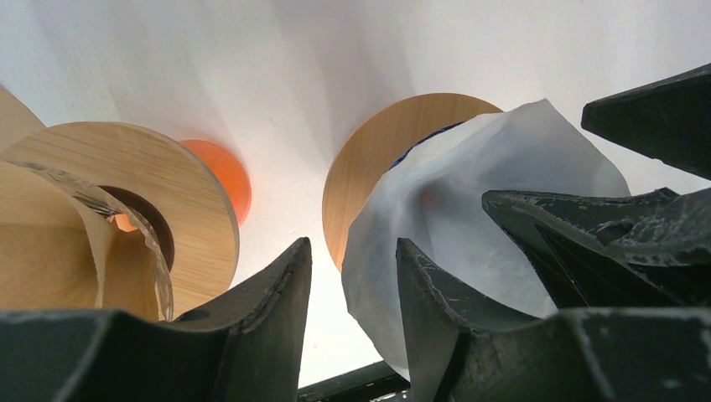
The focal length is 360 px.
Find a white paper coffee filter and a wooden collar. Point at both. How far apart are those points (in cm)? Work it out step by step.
White paper coffee filter: pixel (469, 201), depth ≈ 16.5 cm
Wooden collar: pixel (377, 151), depth ≈ 18.4 cm
Gap in the image plane ≈ 4.9 cm
Depth gap = 18.4 − 16.5 = 1.9 cm
Total distance = √(gap in the image plane² + depth gap²) = √(4.9² + 1.9²) = 5.3 cm
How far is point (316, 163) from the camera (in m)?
0.32
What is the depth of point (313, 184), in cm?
32.3
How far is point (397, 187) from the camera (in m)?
0.13
